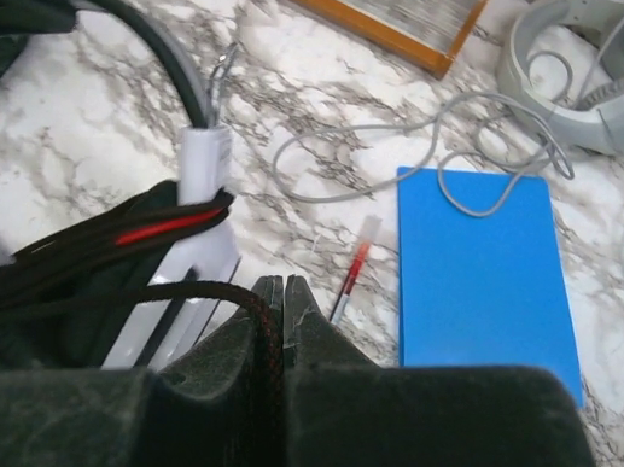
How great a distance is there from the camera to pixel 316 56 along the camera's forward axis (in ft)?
1.71

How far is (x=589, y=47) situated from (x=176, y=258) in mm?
574

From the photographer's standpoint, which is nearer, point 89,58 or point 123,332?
point 123,332

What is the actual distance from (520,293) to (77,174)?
0.45 metres

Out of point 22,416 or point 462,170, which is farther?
point 462,170

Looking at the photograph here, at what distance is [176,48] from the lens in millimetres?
193

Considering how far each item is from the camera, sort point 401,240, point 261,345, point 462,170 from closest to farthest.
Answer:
point 261,345, point 401,240, point 462,170

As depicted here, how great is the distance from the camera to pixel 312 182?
480 millimetres

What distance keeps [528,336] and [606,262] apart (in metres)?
0.13

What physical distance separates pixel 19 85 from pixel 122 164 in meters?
0.15

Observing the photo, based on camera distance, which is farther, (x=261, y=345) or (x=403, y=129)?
(x=403, y=129)

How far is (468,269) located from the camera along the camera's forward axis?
45.6 centimetres

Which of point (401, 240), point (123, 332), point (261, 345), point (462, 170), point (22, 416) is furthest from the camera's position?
point (462, 170)

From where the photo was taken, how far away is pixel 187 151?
0.20 metres

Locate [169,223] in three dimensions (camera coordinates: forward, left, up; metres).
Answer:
(0.192, 0.058, 0.004)

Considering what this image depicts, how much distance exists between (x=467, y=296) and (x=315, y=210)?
0.17m

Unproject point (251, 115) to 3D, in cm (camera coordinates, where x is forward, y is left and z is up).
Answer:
(49.6, 6.4, 12.5)

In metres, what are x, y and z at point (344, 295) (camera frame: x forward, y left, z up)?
(0.444, -0.030, -0.057)

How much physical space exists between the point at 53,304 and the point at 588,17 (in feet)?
2.02

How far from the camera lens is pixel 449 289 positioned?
44.8 cm

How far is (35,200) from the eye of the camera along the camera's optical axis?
453 millimetres

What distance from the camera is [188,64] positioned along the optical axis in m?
0.20

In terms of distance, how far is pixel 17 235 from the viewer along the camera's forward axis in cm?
44.2
